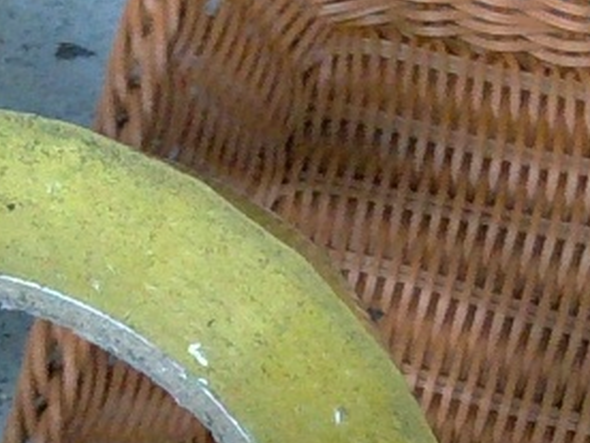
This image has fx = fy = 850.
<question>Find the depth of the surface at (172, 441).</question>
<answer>About 22.4 cm from the camera.</answer>
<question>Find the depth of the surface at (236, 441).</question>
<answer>About 7.5 cm from the camera.</answer>
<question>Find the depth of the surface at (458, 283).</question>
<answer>About 23.6 cm from the camera.</answer>
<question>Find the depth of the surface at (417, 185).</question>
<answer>About 24.6 cm from the camera.</answer>
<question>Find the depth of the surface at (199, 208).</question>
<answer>About 7.7 cm from the camera.</answer>
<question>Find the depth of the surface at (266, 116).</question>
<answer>About 24.4 cm from the camera.</answer>
